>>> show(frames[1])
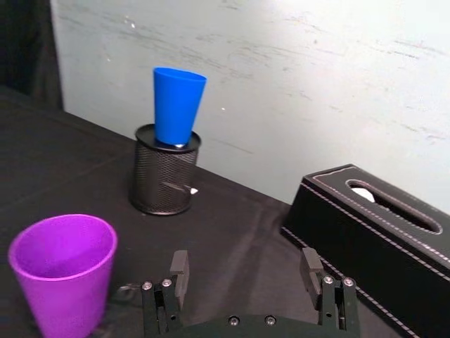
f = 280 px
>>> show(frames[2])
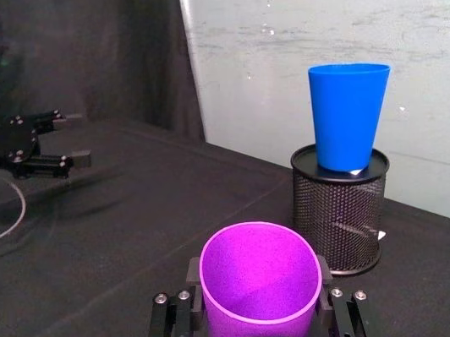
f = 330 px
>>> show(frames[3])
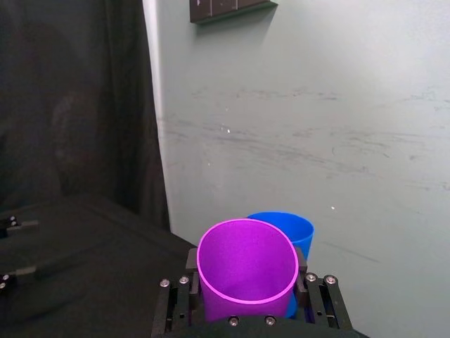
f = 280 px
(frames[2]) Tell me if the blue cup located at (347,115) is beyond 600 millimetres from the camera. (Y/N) N
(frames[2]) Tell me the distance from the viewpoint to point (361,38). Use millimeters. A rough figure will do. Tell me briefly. Looks like 629 millimetres.
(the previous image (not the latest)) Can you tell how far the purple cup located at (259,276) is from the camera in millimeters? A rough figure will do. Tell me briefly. Around 170 millimetres.
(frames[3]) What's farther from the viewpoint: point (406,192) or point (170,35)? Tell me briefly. Point (170,35).
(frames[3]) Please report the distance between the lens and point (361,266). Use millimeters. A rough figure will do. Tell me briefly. 601 millimetres from the camera.
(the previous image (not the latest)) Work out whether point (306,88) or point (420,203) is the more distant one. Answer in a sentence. It's point (306,88).
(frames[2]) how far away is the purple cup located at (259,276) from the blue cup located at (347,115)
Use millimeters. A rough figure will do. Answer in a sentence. That's roughly 147 millimetres.
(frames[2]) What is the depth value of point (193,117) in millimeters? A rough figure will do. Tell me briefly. Close to 1081 millimetres.
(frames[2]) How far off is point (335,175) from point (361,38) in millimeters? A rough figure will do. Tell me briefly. About 476 millimetres, straight-line.
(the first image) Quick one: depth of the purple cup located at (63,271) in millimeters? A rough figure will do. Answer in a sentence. The camera is 225 millimetres from the purple cup located at (63,271).
